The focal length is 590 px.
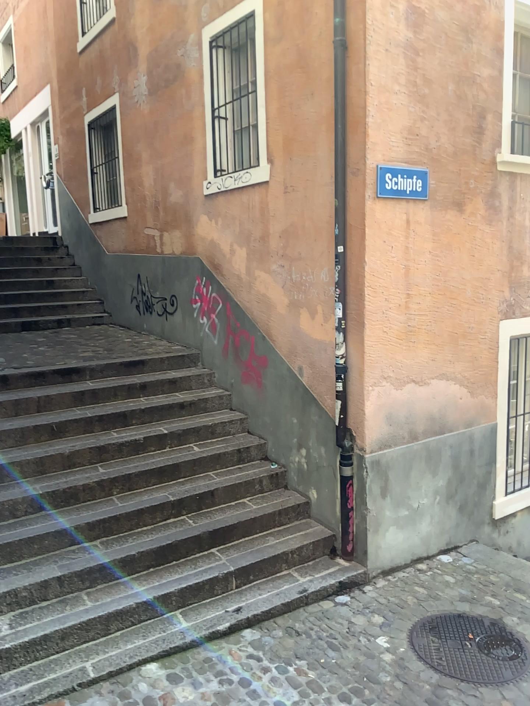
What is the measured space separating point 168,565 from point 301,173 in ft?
9.90

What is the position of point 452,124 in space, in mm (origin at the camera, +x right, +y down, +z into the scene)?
(1396, -1699, 4391)

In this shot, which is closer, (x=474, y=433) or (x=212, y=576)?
(x=212, y=576)

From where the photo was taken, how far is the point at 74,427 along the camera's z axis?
15.9 ft

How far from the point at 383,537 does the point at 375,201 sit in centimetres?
249

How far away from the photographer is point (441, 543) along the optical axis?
4.84m

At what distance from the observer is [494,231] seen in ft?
15.9

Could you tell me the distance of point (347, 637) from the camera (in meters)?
3.64

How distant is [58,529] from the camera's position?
396 cm

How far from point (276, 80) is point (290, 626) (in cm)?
401

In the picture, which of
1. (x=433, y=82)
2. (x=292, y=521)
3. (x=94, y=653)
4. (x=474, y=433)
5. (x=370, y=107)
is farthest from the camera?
(x=474, y=433)

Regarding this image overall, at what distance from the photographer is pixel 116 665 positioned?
331 centimetres

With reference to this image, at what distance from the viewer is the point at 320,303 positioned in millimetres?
4449

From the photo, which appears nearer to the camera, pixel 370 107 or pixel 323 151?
pixel 370 107

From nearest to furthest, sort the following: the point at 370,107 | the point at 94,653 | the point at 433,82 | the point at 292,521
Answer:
the point at 94,653, the point at 370,107, the point at 433,82, the point at 292,521

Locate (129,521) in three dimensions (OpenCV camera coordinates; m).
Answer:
(-0.98, 1.23, 4.23)

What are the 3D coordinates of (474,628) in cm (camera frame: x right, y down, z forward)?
(133, 177, 373)

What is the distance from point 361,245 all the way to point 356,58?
3.96 ft

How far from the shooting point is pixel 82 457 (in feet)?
15.1

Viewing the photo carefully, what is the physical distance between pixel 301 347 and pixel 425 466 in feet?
4.44

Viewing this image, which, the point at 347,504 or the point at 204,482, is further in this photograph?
the point at 204,482

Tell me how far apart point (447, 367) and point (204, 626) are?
261 centimetres

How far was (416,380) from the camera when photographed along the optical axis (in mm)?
4473
